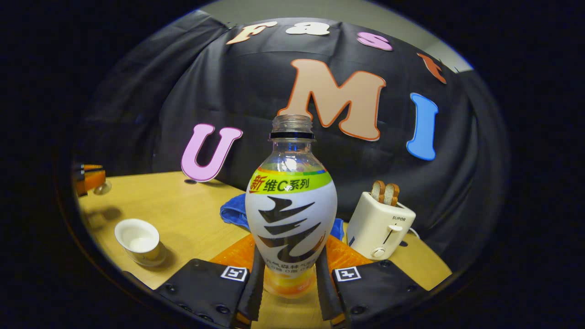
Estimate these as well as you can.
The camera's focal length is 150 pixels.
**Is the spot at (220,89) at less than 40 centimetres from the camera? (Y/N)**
N

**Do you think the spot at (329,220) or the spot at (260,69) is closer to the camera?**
the spot at (329,220)

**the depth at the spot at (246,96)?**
53.3 centimetres

